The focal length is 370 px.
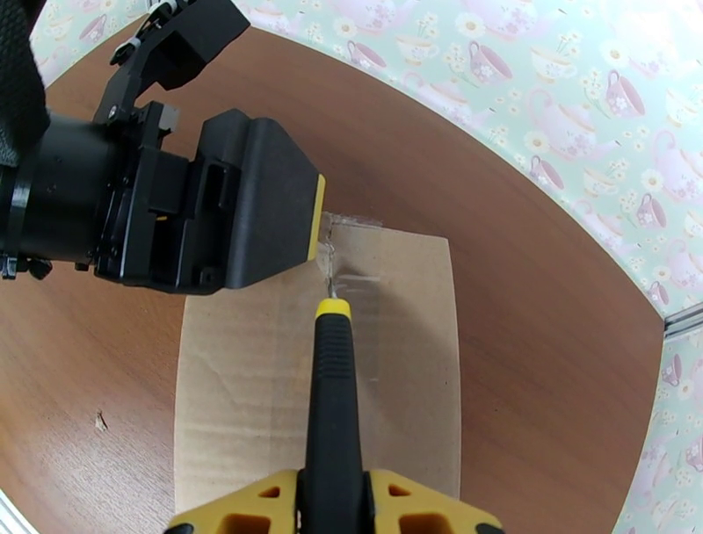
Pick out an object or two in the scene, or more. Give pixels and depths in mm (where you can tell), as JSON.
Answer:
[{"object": "black-handled cutter", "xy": [334, 395]}, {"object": "small crumb", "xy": [101, 423], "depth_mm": 265}]

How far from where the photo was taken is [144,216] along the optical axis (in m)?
0.098

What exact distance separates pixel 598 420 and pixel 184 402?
0.471 m

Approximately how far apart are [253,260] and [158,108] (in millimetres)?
63

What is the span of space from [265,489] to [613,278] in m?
0.569

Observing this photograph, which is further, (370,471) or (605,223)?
(605,223)

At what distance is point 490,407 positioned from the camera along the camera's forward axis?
340mm

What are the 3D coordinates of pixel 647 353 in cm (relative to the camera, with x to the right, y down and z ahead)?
(49.2, 9.4, 41.6)

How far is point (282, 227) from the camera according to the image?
5.14 inches

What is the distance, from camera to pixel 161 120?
10.0 cm

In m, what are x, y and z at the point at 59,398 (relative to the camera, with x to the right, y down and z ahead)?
(-0.266, 0.099, 0.261)

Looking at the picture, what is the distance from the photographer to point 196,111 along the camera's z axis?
1.254 feet

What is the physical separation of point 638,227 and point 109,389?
713 millimetres

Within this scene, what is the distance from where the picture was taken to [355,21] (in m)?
0.418

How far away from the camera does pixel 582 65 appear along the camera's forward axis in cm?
29.4

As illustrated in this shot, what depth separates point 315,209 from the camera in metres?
0.145

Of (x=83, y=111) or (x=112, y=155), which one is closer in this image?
(x=112, y=155)

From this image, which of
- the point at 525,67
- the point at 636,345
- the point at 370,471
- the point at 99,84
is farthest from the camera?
the point at 636,345
